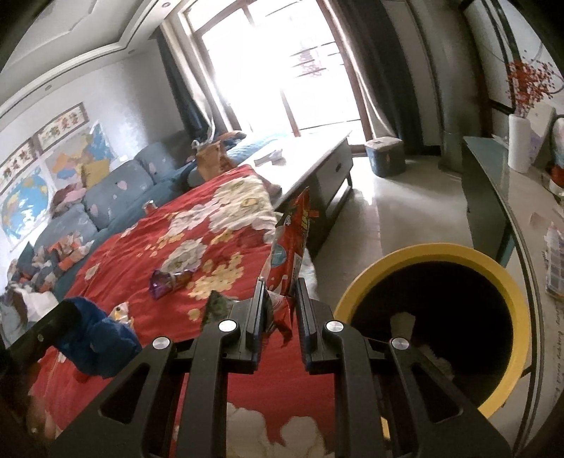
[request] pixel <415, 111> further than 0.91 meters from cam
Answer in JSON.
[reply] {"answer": true}
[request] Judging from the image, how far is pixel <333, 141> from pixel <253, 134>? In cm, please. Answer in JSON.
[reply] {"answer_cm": 141.7}
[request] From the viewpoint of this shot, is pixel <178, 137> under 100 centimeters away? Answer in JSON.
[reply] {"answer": false}
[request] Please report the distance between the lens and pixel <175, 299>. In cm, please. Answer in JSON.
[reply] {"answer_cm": 26.8}
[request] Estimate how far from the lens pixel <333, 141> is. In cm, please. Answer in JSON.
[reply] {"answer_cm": 120.5}
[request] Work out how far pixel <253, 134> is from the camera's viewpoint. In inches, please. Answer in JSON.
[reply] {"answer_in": 91.7}
